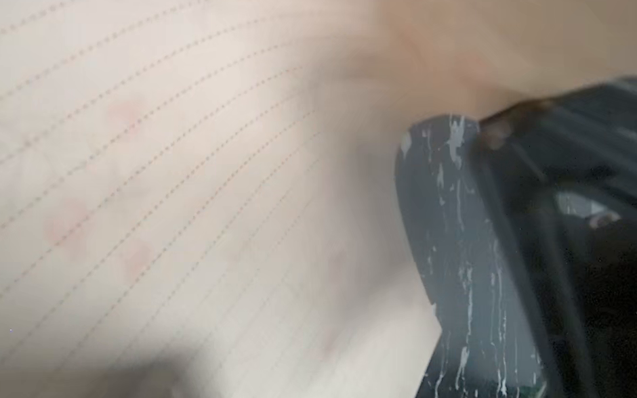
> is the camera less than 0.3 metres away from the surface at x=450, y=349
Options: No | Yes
Yes
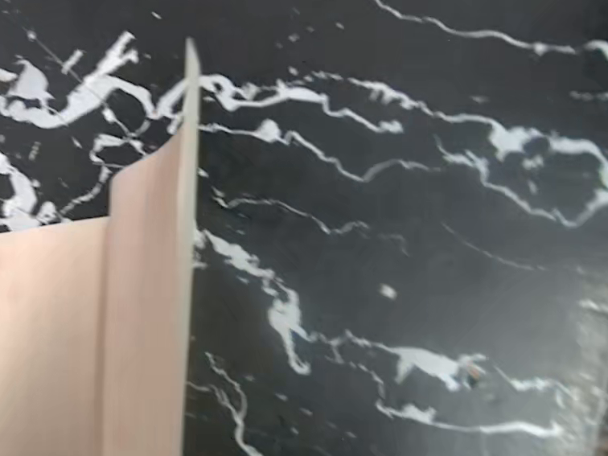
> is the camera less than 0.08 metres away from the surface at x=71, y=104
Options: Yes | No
No
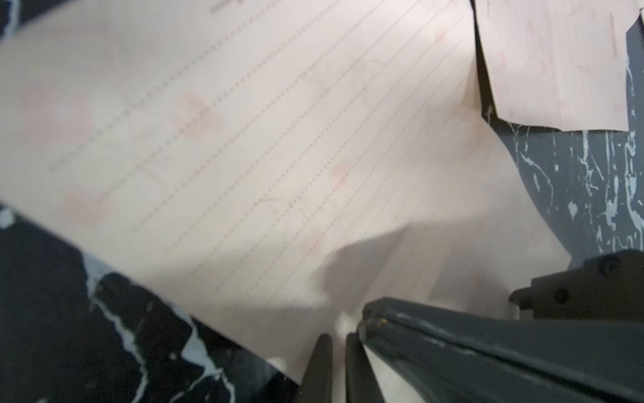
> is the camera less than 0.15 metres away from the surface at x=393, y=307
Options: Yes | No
Yes
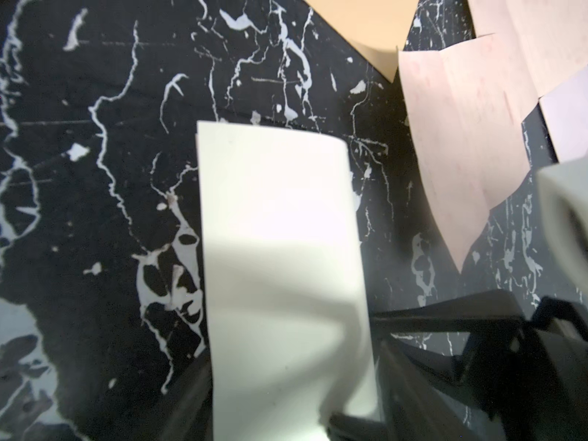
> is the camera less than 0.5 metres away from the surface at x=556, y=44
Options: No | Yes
Yes
